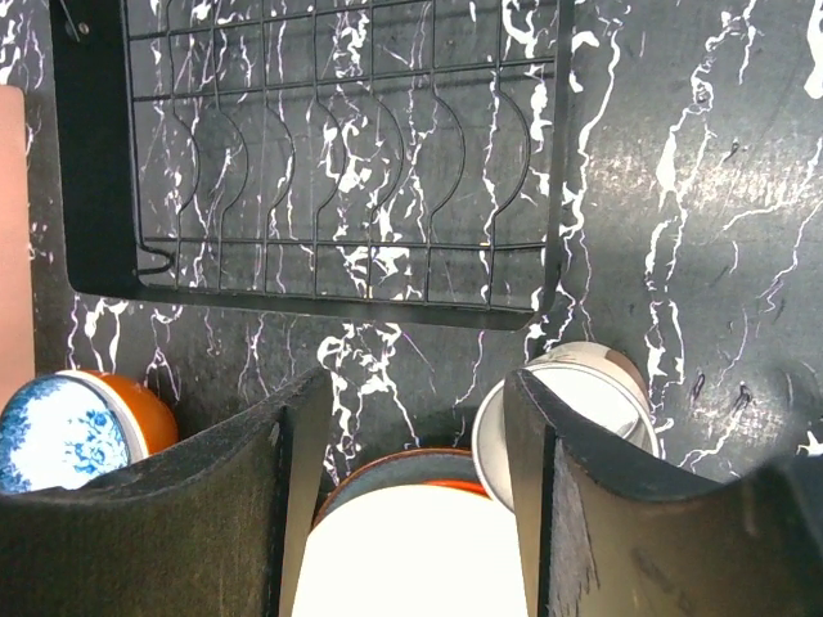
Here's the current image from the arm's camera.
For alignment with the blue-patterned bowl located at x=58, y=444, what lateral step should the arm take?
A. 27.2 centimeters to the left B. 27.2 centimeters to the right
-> A
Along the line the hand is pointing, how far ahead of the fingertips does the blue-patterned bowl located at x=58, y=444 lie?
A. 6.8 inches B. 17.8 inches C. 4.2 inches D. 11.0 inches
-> C
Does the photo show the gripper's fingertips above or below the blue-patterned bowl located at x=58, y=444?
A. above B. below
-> A
